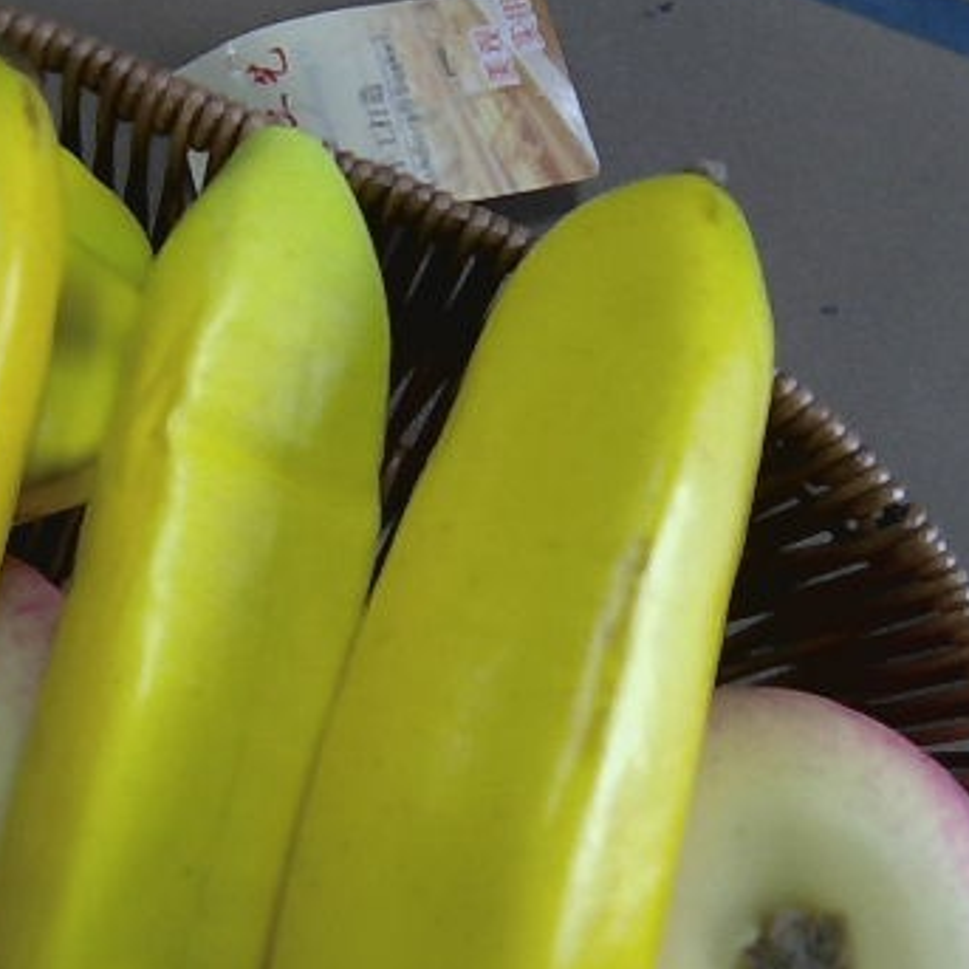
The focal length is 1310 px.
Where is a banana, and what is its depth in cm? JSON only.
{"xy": [487, 837], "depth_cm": 13.3}
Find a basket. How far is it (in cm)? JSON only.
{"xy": [851, 605], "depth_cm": 20.7}
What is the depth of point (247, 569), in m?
0.148
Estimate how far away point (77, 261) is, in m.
0.170
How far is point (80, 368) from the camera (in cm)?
16.4
